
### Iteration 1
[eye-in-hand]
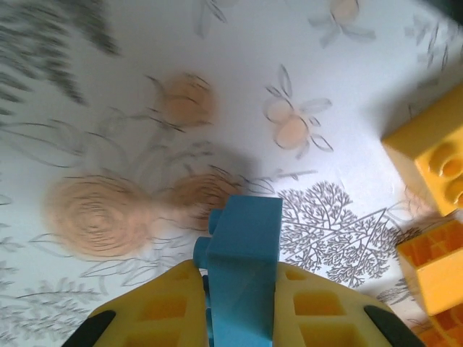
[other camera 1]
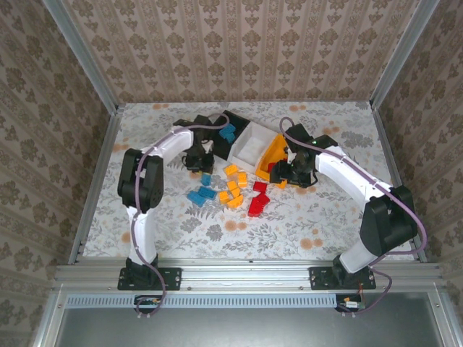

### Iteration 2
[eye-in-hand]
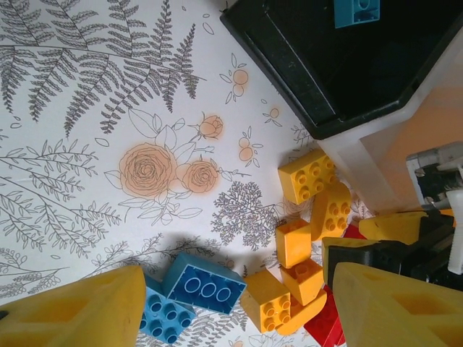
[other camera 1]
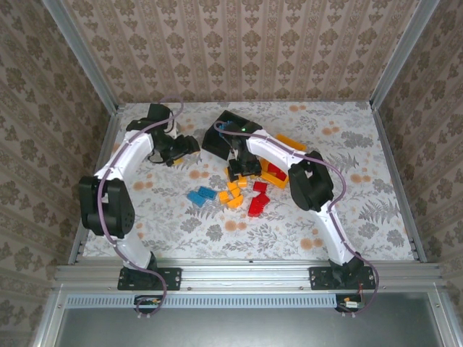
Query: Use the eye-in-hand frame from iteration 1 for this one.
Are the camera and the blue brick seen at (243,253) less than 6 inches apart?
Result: yes
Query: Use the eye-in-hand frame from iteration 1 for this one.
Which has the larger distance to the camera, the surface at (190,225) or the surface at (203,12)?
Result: the surface at (190,225)

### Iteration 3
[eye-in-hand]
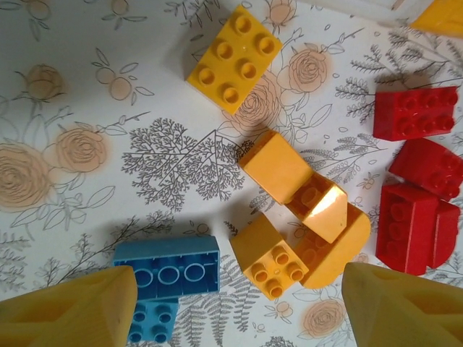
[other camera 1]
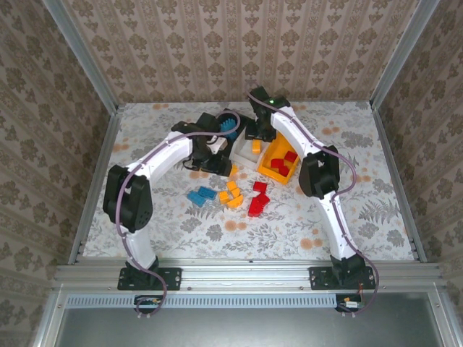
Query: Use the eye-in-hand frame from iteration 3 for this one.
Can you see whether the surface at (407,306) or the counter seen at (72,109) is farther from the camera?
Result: the counter seen at (72,109)
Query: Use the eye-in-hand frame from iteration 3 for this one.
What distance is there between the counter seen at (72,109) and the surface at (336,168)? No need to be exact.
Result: around 7 inches
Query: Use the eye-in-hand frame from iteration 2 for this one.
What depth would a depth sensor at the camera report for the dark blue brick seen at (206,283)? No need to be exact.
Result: around 9 inches
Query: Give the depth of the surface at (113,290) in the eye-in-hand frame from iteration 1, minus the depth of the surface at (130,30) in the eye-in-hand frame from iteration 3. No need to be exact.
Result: -1 inch
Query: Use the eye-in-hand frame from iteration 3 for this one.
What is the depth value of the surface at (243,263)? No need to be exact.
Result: around 7 inches
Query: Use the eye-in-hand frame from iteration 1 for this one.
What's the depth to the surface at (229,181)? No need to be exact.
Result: around 4 inches
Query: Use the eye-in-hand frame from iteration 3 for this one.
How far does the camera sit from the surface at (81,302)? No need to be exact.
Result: around 3 inches
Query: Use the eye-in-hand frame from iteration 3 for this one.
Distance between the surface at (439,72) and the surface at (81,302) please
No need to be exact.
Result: around 10 inches
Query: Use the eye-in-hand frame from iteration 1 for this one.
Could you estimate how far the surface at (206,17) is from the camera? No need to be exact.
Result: around 3 inches
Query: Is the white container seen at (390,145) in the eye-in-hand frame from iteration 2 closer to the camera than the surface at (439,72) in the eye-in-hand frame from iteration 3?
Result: no
